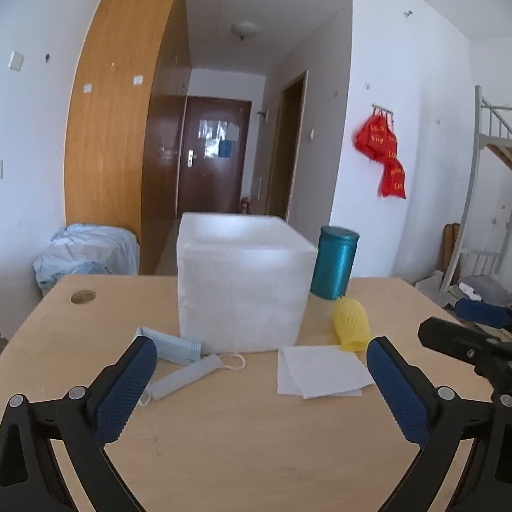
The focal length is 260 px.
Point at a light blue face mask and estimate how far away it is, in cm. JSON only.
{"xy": [173, 349], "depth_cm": 30.8}
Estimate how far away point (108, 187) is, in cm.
137.7
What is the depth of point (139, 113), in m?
1.243
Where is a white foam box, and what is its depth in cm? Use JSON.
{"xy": [246, 270], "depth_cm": 30.0}
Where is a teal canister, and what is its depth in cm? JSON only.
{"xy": [338, 242], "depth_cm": 49.4}
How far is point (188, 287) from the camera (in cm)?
29.2
